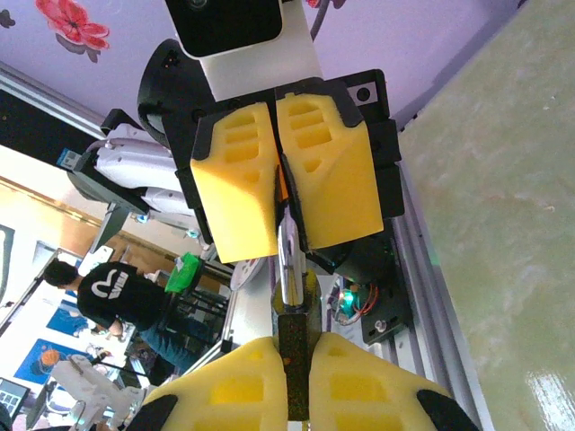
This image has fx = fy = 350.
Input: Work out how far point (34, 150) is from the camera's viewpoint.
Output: approximately 32.8 in
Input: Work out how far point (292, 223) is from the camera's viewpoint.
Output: approximately 3.2 in
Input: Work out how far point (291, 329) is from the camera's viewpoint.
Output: approximately 3.1 in
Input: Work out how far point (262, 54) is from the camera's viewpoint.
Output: approximately 5.8 in
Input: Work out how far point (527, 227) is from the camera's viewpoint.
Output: approximately 12.0 in
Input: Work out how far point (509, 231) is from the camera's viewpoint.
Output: approximately 12.6 in
